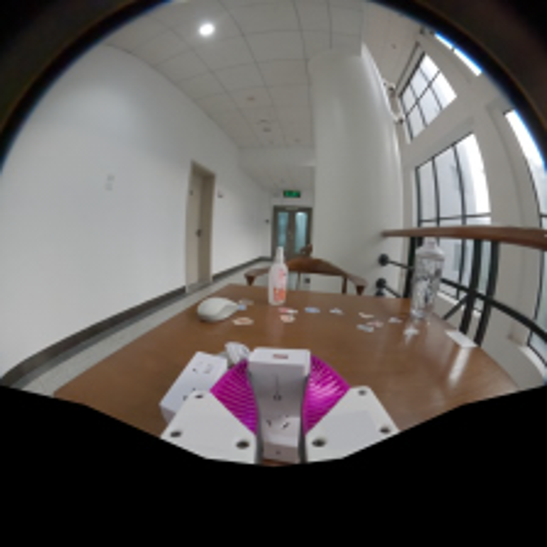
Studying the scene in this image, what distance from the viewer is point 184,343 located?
1.095 ft

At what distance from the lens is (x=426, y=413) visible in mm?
155

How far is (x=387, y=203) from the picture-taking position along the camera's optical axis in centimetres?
143.9

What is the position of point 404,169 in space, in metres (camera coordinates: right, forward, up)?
(4.034, 5.119, 3.195)

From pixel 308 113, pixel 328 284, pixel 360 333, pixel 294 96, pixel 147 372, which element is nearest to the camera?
pixel 147 372

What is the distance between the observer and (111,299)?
65.59 inches

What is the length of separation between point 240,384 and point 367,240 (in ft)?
5.151

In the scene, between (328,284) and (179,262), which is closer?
(328,284)

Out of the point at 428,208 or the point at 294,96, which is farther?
the point at 428,208

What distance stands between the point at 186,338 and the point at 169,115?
3.067 meters

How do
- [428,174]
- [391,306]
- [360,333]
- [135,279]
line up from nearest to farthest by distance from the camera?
[360,333] < [391,306] < [135,279] < [428,174]

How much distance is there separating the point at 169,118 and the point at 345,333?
316.8 cm

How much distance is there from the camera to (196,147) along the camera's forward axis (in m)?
2.910

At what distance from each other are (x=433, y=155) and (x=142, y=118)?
6179mm

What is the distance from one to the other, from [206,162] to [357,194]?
293.9 centimetres

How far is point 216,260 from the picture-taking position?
4.164 meters

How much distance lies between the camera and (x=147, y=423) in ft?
0.473

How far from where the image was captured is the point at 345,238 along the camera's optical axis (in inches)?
60.92

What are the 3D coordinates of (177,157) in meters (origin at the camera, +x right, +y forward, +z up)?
(-1.372, 2.475, 1.633)

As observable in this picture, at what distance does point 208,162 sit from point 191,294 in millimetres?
2355

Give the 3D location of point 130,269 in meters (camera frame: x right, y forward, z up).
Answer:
(-1.570, 1.959, 0.033)

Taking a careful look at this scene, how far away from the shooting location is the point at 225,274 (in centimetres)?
471.1
